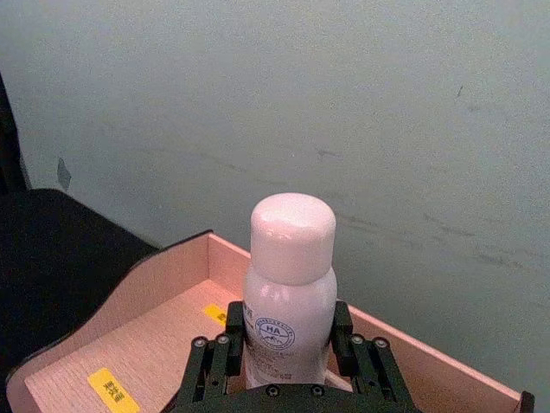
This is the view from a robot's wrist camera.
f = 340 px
true distance the bottle at column 291, row 285 to pixel column 356, row 274: 9.5 inches
camera distance difference pixel column 168, row 200 vs pixel column 475, row 117: 10.6 inches
the bottle at column 291, row 285 depth (from camera): 5.0 inches
pixel column 449, row 166 camera depth: 10.5 inches
lens-to-pixel column 312, row 297 distance: 5.1 inches
straight-line distance pixel column 312, row 297 to pixel column 168, row 200: 16.8 inches
pixel column 380, row 363 depth value: 5.1 inches
pixel column 163, row 159 camera distance: 19.4 inches
